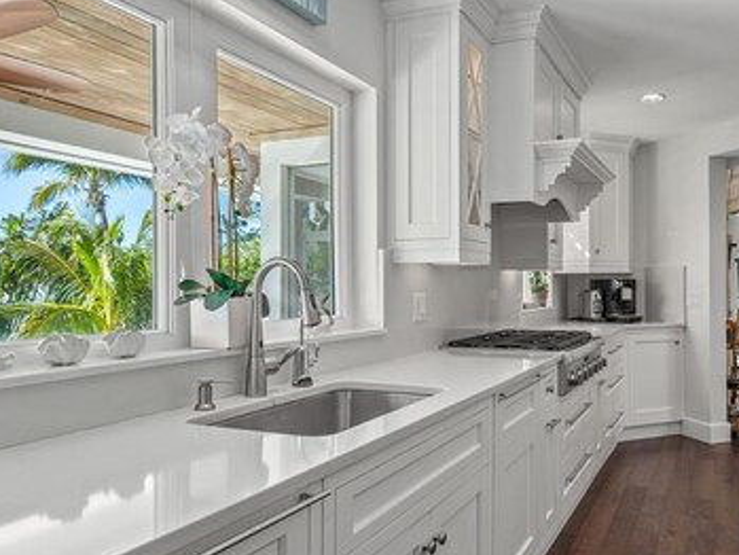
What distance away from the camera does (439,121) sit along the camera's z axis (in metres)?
2.81

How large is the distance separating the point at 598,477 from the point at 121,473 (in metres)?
3.51

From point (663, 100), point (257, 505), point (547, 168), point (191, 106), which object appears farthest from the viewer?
point (663, 100)

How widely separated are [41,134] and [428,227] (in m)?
1.51

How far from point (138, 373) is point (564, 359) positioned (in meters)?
1.82

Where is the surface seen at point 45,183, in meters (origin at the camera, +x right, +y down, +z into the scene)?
(-0.74, -0.22, 1.70)

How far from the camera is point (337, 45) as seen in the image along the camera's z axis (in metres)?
2.59

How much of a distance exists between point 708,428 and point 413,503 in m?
4.11

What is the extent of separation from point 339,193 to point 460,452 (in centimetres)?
128

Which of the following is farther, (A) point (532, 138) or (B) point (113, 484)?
(A) point (532, 138)

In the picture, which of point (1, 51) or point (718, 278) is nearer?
point (1, 51)

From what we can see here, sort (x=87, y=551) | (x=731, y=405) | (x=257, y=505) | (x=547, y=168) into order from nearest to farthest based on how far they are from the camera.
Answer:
(x=87, y=551)
(x=257, y=505)
(x=547, y=168)
(x=731, y=405)

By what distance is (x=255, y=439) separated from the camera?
1451 mm

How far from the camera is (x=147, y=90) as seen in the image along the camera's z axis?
194 centimetres

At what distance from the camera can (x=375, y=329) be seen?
2.78 metres

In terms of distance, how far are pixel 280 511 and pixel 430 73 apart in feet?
6.95

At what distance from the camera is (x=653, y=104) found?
4.46 m

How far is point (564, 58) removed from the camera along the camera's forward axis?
3536 mm

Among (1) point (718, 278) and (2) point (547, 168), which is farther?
(1) point (718, 278)

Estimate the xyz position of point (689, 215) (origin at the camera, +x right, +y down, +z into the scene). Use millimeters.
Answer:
(2538, -497, 5132)

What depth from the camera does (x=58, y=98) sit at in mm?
1734

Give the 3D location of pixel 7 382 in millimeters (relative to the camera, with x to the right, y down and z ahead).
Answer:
(-686, 202, 1414)

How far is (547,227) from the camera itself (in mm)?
4050
